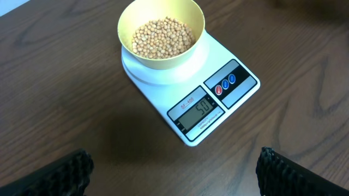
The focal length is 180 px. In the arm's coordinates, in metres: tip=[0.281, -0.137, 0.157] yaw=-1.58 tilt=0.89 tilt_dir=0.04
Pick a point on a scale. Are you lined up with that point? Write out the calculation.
Scale: pixel (210, 103)
Where the gripper would land if lowered vertically: (180, 171)
Error right in the picture: about 0.044 m
Error up in the picture: about 0.092 m
Picture right, in the arm's axes = (cos(yaw), sin(yaw)) = (cos(-1.58), sin(-1.58)) = (-0.009, -1.000)
Picture up, in the arm's axes = (-sin(yaw), cos(yaw)) = (1.000, -0.009)
Move = error right * picture right + error up * picture up = 0.044 * (-0.009, -1.000) + 0.092 * (1.000, -0.009) = (0.092, -0.045) m
Goal = tip + move = (0.281, -0.137) + (0.092, -0.045) = (0.373, -0.182) m
Distance to move = sqrt(0.092^2 + (-0.045)^2) = 0.102 m
Lined up (within 0.02 m)? 0.102 >= 0.02, so no
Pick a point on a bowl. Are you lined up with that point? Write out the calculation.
Bowl: pixel (161, 29)
Where the gripper would land if lowered vertically: (180, 171)
Error right in the picture: about -0.029 m
Error up in the picture: about 0.205 m
Picture right, in the arm's axes = (cos(yaw), sin(yaw)) = (cos(-1.58), sin(-1.58)) = (-0.009, -1.000)
Picture up, in the arm's axes = (-sin(yaw), cos(yaw)) = (1.000, -0.009)
Move = error right * picture right + error up * picture up = -0.029 * (-0.009, -1.000) + 0.205 * (1.000, -0.009) = (0.205, 0.027) m
Goal = tip + move = (0.281, -0.137) + (0.205, 0.027) = (0.486, -0.110) m
Distance to move = sqrt(0.205^2 + 0.027^2) = 0.207 m
Lined up (within 0.02 m)? 0.207 >= 0.02, so no
